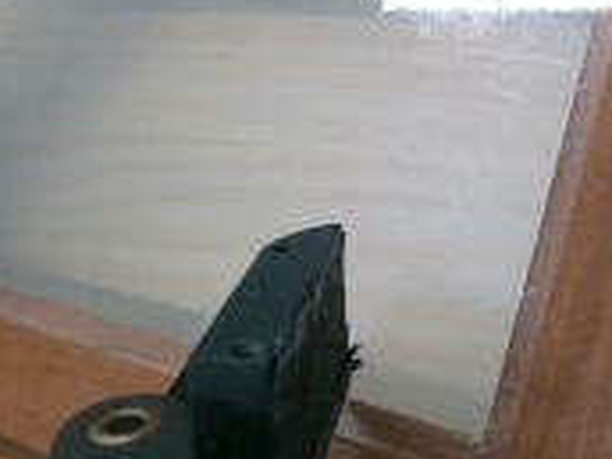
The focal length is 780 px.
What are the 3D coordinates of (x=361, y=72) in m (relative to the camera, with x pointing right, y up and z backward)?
(0.016, 0.044, -0.221)

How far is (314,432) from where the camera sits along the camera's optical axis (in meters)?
0.08

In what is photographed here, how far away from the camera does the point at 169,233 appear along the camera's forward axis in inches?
8.85

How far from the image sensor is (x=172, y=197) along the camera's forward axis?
0.23m

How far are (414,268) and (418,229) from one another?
0.01 meters

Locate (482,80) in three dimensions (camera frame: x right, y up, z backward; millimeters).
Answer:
(46, 39, -197)

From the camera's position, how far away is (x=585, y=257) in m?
0.09

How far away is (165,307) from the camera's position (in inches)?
8.28

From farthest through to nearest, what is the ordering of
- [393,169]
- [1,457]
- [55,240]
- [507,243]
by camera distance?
[55,240], [393,169], [507,243], [1,457]

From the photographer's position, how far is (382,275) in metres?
0.18

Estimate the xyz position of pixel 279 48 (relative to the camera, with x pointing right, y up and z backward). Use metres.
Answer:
(-0.007, 0.056, -0.244)

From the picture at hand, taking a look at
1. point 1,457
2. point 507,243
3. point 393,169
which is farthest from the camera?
point 393,169

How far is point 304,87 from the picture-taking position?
22.9 cm

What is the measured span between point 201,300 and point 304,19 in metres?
0.10

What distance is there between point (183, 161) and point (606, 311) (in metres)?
0.17

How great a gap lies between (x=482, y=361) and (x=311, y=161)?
79 millimetres

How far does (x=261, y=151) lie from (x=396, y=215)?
0.05m

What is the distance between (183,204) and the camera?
0.23 metres

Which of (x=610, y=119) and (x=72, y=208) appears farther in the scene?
(x=72, y=208)

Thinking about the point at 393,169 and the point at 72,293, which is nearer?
the point at 393,169

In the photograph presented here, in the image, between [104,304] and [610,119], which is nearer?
[610,119]

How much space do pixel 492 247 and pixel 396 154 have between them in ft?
0.14

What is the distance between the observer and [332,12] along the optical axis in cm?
24.1
